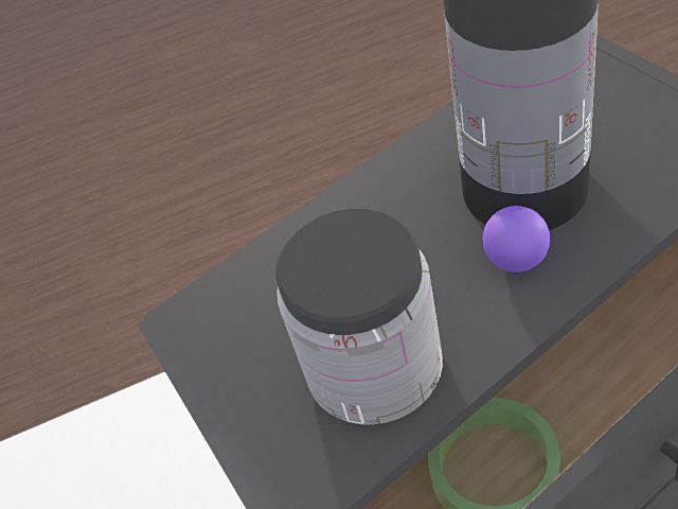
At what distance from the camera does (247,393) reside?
57.3 centimetres

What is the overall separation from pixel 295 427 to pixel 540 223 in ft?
0.652

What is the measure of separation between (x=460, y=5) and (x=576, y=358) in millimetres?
323

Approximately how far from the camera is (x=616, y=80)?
69.7 centimetres

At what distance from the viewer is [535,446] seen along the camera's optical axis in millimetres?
664

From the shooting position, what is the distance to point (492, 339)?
56.7cm

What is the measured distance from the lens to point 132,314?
238.7 centimetres

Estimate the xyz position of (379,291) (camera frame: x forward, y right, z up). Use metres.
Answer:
(0.471, 0.021, -0.019)

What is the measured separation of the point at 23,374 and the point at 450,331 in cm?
196.4

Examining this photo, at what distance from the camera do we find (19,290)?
8.241ft

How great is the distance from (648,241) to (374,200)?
19.2cm

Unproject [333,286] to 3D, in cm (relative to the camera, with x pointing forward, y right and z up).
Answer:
(47.8, -0.3, -1.7)

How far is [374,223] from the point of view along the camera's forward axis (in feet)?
1.644

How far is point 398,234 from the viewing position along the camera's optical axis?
49.3 cm

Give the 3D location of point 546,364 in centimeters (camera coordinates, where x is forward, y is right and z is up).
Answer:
(70.7, 16.1, -8.5)

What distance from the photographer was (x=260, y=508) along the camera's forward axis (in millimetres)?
710
